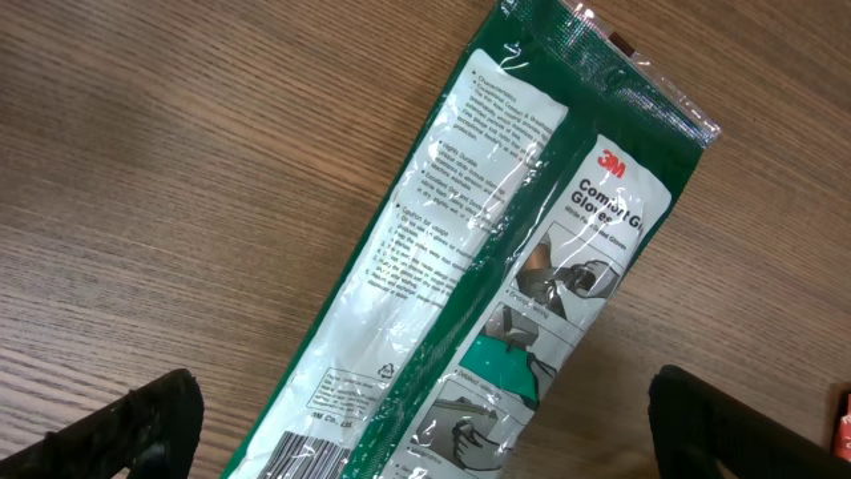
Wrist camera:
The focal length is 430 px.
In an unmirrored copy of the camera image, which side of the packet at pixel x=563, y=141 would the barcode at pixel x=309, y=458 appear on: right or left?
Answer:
left
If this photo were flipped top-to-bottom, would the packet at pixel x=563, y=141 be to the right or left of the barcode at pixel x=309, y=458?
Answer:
right
